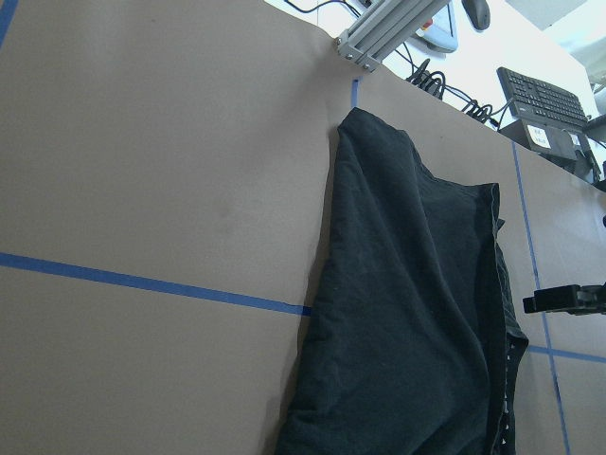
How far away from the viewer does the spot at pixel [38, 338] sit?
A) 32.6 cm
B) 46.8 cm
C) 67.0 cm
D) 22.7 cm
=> A
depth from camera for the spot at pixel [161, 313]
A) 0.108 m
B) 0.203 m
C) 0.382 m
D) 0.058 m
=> C
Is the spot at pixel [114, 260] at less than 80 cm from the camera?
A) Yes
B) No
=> A
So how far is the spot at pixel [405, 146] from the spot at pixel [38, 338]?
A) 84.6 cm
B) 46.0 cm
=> B
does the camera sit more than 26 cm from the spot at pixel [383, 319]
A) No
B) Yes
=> B
